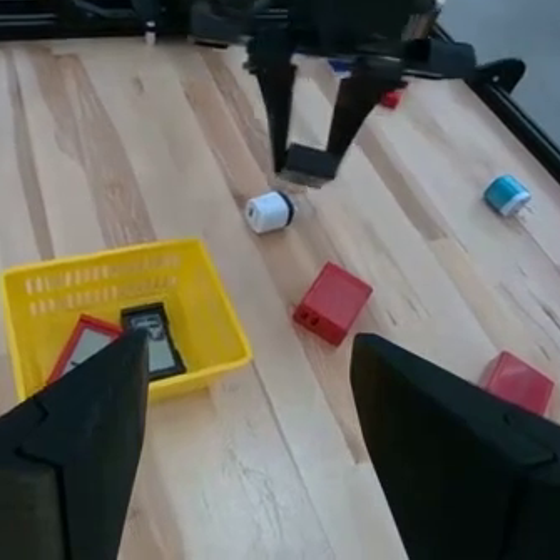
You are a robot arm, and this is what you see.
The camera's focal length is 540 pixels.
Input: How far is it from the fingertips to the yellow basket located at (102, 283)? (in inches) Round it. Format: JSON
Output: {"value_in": 13}
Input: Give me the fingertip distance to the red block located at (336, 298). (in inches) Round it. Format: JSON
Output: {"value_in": 14}
